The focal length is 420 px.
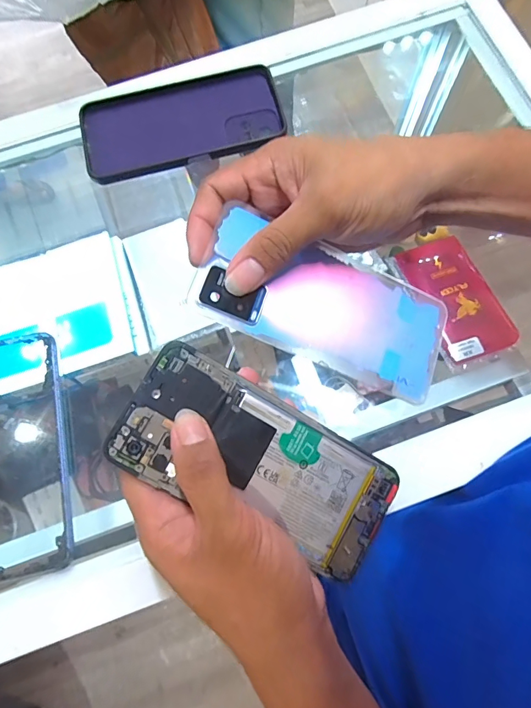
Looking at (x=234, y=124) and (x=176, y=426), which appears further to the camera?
(x=234, y=124)

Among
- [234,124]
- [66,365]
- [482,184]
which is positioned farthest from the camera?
[66,365]

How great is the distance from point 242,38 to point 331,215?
1.829 ft

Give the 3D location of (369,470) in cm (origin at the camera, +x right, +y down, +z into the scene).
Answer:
(6.1, 6.9, 24.9)

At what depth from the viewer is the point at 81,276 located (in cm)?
52.5

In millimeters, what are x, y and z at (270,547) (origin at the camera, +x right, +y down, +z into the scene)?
(2, 91, 200)

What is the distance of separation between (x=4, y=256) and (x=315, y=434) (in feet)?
1.619

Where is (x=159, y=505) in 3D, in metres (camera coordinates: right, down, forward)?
(-0.055, 0.079, 0.222)

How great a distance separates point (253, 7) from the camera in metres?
0.591

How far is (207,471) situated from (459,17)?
17.55 inches

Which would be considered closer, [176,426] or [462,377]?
[176,426]

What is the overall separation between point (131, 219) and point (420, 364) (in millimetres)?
437

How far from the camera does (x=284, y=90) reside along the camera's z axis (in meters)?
0.402

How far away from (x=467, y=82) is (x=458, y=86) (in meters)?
0.013

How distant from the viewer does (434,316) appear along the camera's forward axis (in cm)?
27.8

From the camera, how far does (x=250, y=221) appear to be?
0.249 metres

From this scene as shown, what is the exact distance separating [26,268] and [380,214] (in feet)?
1.564

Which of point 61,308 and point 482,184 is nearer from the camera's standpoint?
point 482,184

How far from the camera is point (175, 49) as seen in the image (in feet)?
1.879

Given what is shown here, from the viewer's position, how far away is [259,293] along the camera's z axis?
243 mm

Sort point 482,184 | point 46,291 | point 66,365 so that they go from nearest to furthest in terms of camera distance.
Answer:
1. point 482,184
2. point 66,365
3. point 46,291

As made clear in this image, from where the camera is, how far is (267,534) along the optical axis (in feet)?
0.665

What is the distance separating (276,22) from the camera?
0.631m
